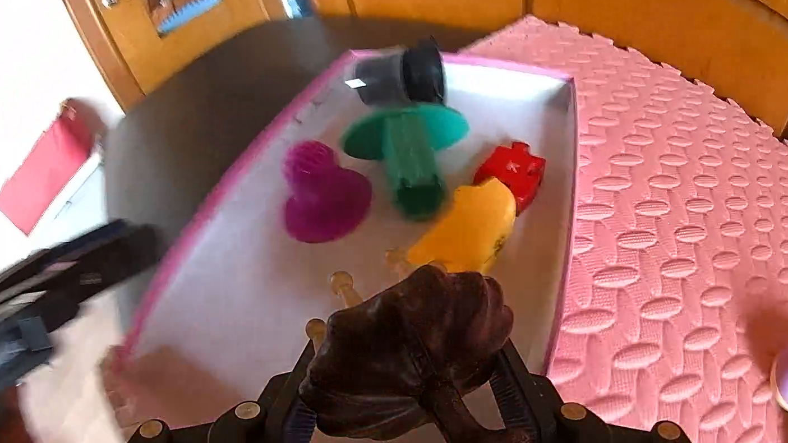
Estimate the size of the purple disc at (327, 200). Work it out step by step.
Physical size ≈ 5.1 cm
Edge pixels: (327, 145), (328, 240)
Size in the image = sqrt((328 - 327)^2 + (240 - 145)^2) = 95 px
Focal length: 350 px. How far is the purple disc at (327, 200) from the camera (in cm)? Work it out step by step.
Depth = focal length * physical size / size in the image = 350 * 5.1 / 95 = 18.8 cm
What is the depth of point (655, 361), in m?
0.13
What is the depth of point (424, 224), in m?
0.18
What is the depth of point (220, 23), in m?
1.29
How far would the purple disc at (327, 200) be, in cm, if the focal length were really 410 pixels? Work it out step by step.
Depth = focal length * physical size / size in the image = 410 * 5.1 / 95 = 22.0 cm
